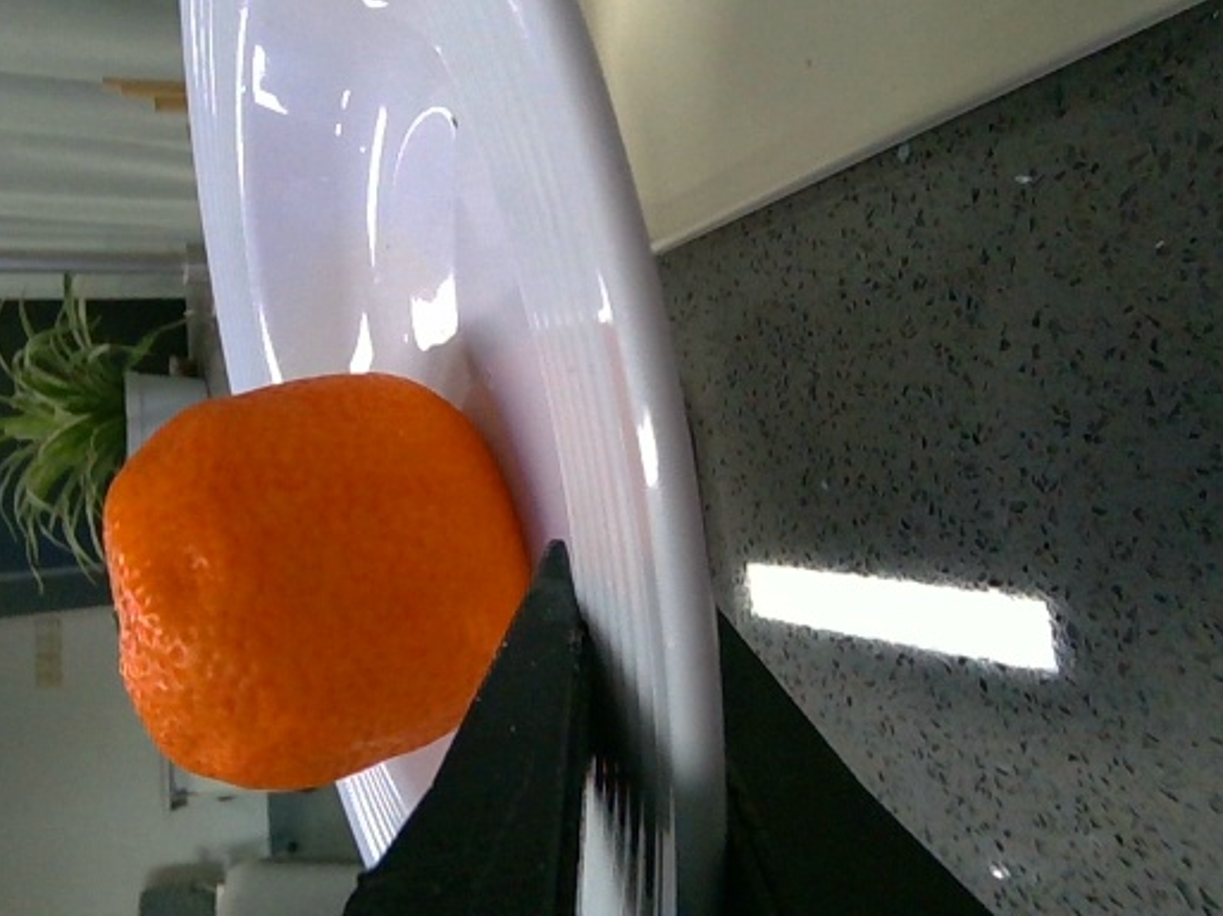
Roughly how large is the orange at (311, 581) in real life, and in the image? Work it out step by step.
Physical size ≈ 5.8 cm
Endpoints: (120, 626), (520, 533)
Size in pixels = √((520 - 120)² + (626 - 533)²) = 411 px
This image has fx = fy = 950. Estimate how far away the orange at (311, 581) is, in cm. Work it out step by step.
Distance from the camera = focal length · physical size / size in pixels = 950 · 5.8 / 411 = 13.4 cm
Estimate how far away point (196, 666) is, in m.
0.126
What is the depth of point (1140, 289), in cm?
17.0
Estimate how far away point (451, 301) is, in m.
0.164
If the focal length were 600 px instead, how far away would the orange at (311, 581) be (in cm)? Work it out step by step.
Distance from the camera = focal length · physical size / size in pixels = 600 · 5.8 / 411 = 8.5 cm
